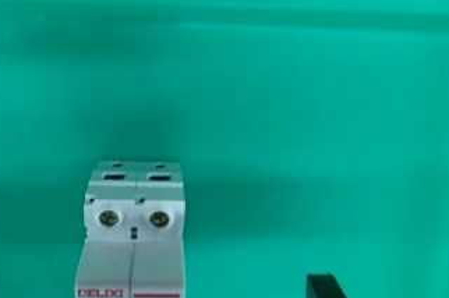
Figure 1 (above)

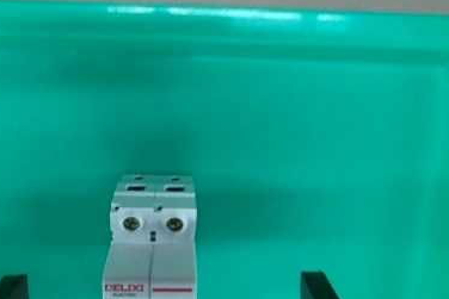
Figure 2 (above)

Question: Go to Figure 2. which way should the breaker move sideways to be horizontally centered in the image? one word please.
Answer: right

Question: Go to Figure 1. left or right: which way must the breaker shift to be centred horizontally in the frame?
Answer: right

